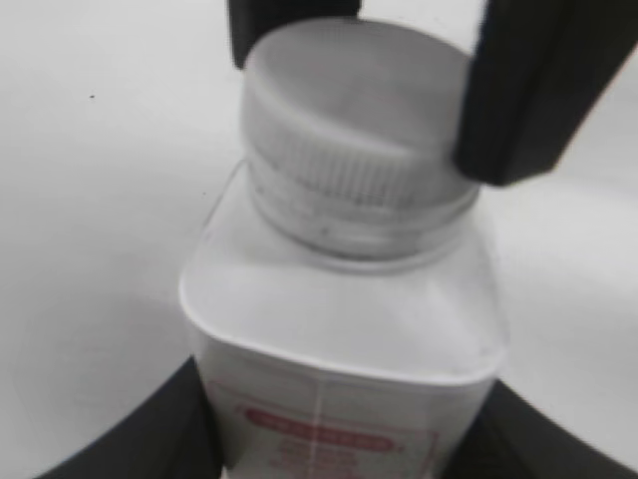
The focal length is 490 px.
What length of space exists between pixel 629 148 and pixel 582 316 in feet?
0.453

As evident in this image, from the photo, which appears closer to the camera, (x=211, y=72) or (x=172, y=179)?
(x=172, y=179)

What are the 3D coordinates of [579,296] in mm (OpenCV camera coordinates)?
(105, 30, 200)

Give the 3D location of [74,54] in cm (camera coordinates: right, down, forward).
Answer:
(-14.2, -9.8, 28.8)

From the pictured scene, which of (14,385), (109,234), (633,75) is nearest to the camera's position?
(14,385)

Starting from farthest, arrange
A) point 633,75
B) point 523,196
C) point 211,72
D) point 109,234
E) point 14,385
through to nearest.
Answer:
point 633,75 → point 211,72 → point 523,196 → point 109,234 → point 14,385

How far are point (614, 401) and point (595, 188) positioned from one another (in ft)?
0.394

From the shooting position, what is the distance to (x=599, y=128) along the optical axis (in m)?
0.292

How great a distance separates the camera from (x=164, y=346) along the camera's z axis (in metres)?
0.166

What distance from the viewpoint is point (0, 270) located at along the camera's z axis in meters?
0.180

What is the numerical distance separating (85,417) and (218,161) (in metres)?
0.126

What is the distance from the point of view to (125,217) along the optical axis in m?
0.205

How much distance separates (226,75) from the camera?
289mm

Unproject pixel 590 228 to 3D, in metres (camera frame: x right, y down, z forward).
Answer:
(0.126, 0.002, 0.229)

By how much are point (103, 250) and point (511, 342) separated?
0.158 meters

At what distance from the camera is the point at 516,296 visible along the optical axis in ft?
0.644

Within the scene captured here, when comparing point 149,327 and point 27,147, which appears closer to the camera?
point 149,327

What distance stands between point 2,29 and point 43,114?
99 millimetres

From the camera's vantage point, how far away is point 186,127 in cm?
25.1

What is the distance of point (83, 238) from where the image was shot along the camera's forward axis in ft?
0.641

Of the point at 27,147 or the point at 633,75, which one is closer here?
the point at 27,147

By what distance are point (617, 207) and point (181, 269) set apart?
0.680 feet

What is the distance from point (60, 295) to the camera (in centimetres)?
17.6
